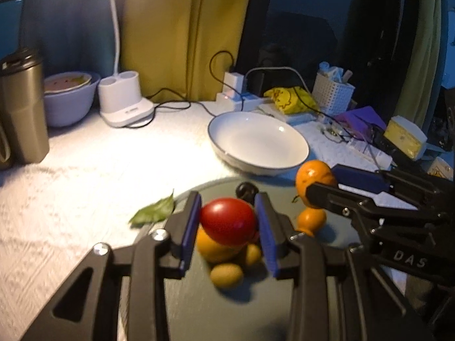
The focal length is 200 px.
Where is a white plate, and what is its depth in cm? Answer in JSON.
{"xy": [254, 143], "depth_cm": 35.6}
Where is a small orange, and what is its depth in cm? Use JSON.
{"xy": [310, 221], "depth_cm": 19.8}
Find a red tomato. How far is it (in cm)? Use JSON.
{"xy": [229, 221], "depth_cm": 10.0}
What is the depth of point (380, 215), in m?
0.086
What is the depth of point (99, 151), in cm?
26.7
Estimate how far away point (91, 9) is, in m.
0.248
